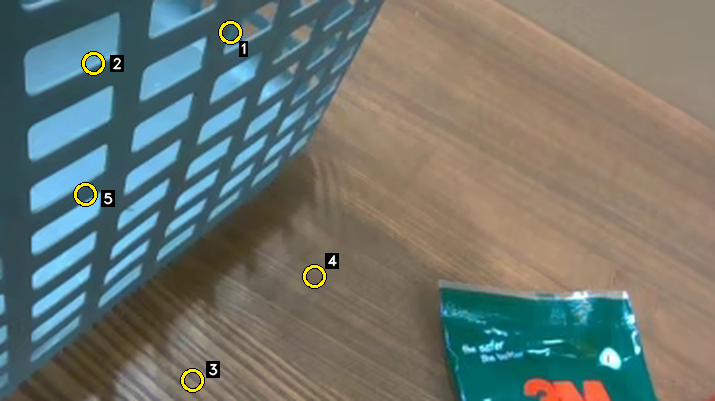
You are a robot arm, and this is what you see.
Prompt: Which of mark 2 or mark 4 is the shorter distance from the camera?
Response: Mark 2, it seems.

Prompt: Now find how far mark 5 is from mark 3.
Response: Close to 6.0 in.

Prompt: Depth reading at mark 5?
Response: Looks like 7.9 in.

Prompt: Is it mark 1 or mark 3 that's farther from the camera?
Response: Probably mark 3.

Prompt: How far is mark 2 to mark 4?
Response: About 9.5 in.

